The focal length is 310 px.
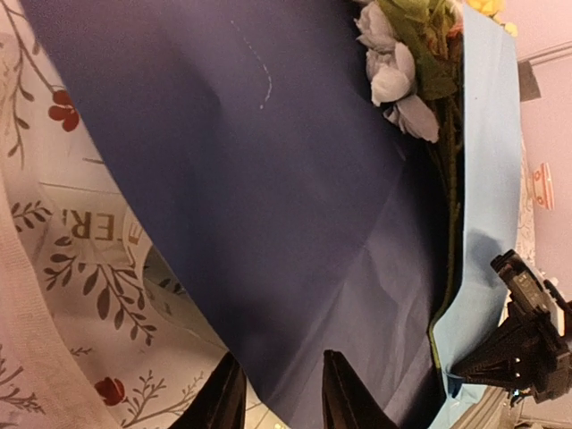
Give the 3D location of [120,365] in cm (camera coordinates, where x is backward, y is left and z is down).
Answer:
(-9.0, 5.9, 5.6)

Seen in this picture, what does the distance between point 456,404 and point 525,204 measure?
523mm

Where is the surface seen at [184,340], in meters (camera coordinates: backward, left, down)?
(-0.106, 0.038, 0.050)

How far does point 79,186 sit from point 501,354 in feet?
1.04

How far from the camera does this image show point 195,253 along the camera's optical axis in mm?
112

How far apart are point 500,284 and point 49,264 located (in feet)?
1.10

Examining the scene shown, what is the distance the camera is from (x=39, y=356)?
2.87 inches

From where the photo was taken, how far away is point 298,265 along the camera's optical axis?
13.8cm

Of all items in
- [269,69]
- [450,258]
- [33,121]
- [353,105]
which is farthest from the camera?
[450,258]

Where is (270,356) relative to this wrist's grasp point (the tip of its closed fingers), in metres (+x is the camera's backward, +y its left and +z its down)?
(-0.030, 0.006, 0.012)

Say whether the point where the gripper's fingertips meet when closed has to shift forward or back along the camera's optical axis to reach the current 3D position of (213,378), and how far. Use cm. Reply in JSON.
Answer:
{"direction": "back", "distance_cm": 2.1}

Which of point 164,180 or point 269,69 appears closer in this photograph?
point 164,180

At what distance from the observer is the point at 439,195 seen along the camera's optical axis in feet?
0.72

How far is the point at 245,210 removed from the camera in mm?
125

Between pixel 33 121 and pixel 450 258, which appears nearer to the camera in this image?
pixel 33 121

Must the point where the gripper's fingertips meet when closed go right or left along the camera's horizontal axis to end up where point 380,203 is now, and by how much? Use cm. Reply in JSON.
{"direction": "right", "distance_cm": 5.8}

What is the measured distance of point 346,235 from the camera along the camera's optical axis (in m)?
0.16

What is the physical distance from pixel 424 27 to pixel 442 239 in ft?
0.53

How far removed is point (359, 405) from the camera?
6.0cm

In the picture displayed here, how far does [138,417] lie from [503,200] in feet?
1.04

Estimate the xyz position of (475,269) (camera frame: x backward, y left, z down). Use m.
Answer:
(-0.230, -0.171, 0.052)

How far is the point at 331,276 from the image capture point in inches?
5.86

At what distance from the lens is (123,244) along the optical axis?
9.7 cm

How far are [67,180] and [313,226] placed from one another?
108 millimetres

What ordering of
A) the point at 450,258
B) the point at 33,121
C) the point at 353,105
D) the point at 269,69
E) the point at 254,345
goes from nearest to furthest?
the point at 33,121
the point at 254,345
the point at 269,69
the point at 353,105
the point at 450,258

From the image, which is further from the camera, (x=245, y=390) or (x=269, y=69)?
(x=269, y=69)

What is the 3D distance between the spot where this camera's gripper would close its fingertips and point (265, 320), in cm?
3.3
